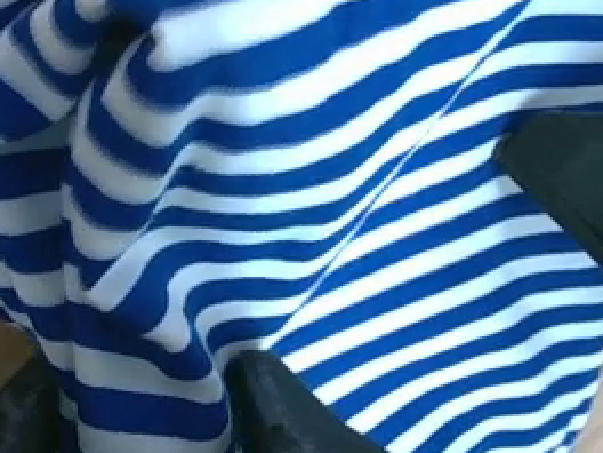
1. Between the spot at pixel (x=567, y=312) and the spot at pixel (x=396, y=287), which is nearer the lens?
The spot at pixel (x=396, y=287)
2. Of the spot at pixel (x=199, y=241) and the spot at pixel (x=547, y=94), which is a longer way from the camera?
The spot at pixel (x=547, y=94)
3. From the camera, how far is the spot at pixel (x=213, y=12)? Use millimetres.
100 millimeters
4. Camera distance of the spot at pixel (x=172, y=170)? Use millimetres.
109 millimeters
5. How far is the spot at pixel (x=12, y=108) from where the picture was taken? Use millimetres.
104 millimeters
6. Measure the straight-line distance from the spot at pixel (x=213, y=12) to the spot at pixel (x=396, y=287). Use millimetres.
88 millimeters
